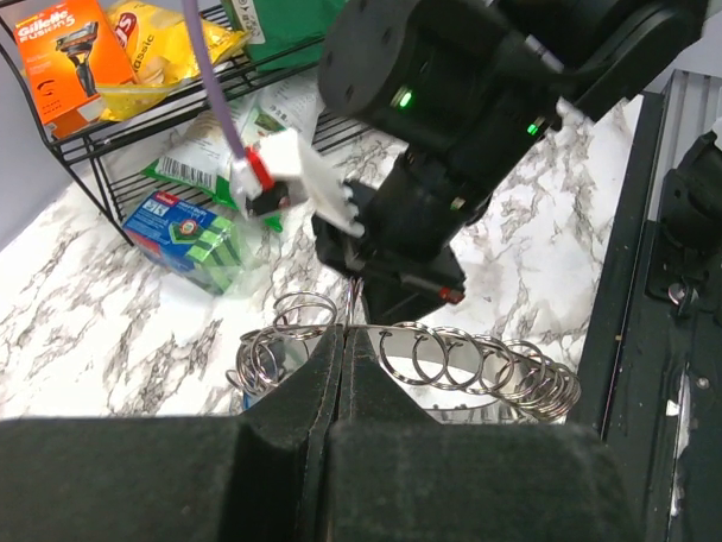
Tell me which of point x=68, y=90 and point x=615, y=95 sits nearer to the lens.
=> point x=615, y=95
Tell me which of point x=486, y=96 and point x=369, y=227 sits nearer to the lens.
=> point x=486, y=96
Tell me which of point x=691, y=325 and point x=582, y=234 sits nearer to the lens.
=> point x=691, y=325
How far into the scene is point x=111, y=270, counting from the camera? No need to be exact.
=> 58 cm
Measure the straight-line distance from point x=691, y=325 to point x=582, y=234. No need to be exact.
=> 15 cm
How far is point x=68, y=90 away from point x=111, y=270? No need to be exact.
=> 21 cm
